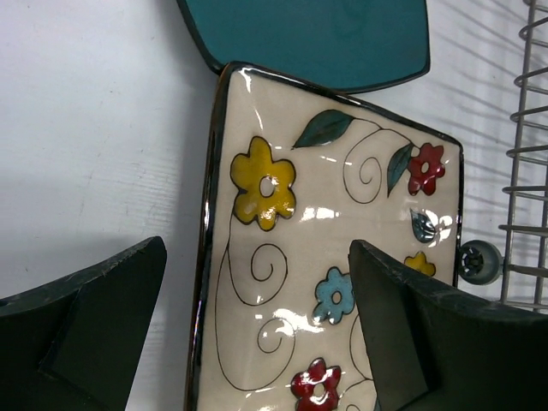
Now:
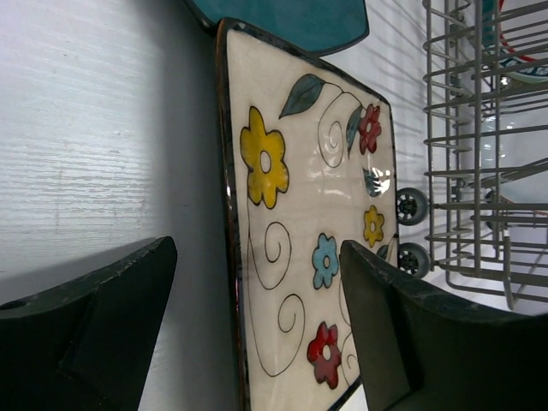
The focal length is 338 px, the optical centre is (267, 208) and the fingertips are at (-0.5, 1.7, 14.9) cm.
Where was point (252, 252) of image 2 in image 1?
[229, 265]
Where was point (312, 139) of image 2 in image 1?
[334, 172]
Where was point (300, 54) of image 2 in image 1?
[319, 91]
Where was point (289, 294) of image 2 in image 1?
[277, 316]
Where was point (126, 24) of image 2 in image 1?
[163, 68]
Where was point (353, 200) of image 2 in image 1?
[389, 241]
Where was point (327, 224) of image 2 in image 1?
[345, 259]
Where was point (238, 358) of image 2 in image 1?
[191, 354]
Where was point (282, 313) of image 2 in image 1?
[263, 333]
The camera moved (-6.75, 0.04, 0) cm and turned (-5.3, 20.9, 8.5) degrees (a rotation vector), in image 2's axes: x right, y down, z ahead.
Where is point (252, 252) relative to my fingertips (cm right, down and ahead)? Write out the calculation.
Match in image 1: (229, 265)
Lens distortion: small
Corrected for the turn = (229, 265) rotated by (5.3, -20.9, -8.5) degrees = (102, 253)
Shift in x = 102 - 252 = -150 px
Pixels from centre = 102 - 267 = -165 px
Depth = (focal length * move right - pixels from centre * move ahead) / shift = (338 * (-6.75) - (-165) * 0) / (-150) = (-2281.5 - 0) / (-150) = -2281.5 / (-150) = 15.2 cm
Right of the camera = (x - centre x) * depth / focal length = (252 - 267) * 15.2 / 338 = -0.7 cm
Down from the camera = (y - centre y) * depth / focal length = (252 - 208) * 15.2 / 338 = 2.0 cm
Offset = (right, down, depth) - fingertips = (-0.7, 2.0, 15.2) - (-0.5, 1.7, 14.9) = (-0.2, 0.3, 0.3) cm
Is that point where the fingertips would close? yes
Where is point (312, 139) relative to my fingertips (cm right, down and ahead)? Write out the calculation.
Match in image 1: (334, 172)
Lens distortion: small
Corrected for the turn = (334, 172) rotated by (5.3, -20.9, -8.5) degrees = (201, 139)
Shift in x = 201 - 312 = -111 px
Pixels from centre = 201 - 267 = -66 px
Depth = (focal length * move right - pixels from centre * move ahead) / shift = (338 * (-6.75) - (-66) * 0) / (-111) = (-2281.5 - 0) / (-111) = -2281.5 / (-111) = 20.6 cm
Right of the camera = (x - centre x) * depth / focal length = (312 - 267) * 20.6 / 338 = 2.7 cm
Down from the camera = (y - centre y) * depth / focal length = (139 - 208) * 20.6 / 338 = -4.2 cm
Offset = (right, down, depth) - fingertips = (2.7, -4.2, 20.6) - (-0.5, 1.7, 14.9) = (3.2, -5.9, 5.7) cm
Is that point where the fingertips would close? no
